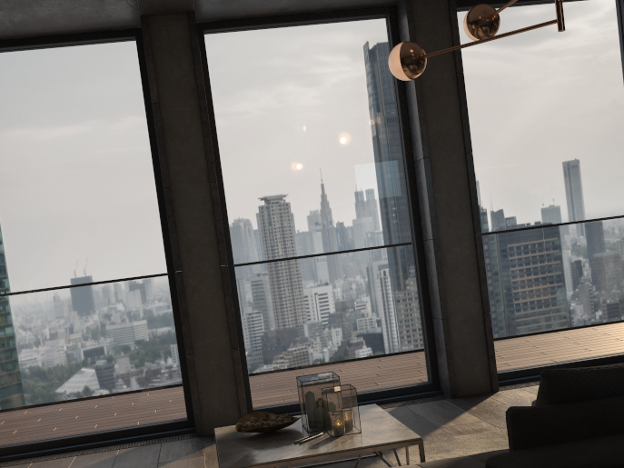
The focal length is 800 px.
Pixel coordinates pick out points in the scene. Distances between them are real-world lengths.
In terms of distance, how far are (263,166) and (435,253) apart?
4.75 feet

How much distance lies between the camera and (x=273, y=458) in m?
3.53

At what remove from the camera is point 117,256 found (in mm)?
5934

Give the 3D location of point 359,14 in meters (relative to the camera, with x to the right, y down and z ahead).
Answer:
(0.36, -1.65, 6.24)

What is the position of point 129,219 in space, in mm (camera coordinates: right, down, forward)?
(-1354, -105, 5960)

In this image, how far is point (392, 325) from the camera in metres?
6.22

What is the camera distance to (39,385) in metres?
5.81

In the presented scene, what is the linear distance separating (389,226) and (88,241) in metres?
2.27

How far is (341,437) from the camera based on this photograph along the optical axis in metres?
3.78

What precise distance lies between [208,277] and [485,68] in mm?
2719

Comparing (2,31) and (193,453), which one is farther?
(2,31)

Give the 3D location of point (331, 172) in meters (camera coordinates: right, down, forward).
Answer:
(0.15, -0.47, 6.20)

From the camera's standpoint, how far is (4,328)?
5.79 meters

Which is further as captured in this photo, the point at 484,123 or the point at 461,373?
the point at 484,123

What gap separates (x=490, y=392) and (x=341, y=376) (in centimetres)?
114

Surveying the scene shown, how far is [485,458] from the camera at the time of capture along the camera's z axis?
116 inches

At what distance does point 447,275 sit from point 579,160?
1516 mm

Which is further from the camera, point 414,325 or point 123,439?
point 414,325

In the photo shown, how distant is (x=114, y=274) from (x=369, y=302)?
1.94 m

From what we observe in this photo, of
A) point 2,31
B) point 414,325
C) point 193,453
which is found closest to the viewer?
point 193,453

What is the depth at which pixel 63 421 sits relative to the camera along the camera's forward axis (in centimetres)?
582

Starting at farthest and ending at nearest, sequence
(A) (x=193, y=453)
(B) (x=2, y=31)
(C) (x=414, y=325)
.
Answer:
1. (C) (x=414, y=325)
2. (B) (x=2, y=31)
3. (A) (x=193, y=453)

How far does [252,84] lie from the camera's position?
20.2ft
